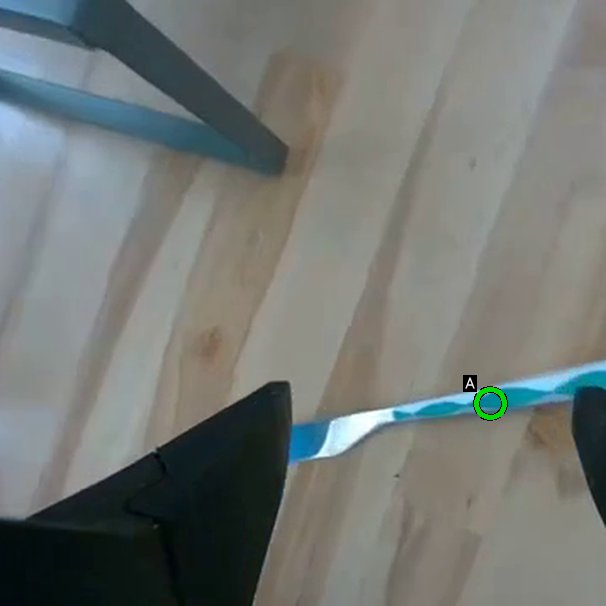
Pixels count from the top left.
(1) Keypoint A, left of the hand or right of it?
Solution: right
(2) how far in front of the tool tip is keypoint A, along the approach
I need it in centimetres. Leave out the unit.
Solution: 11.2
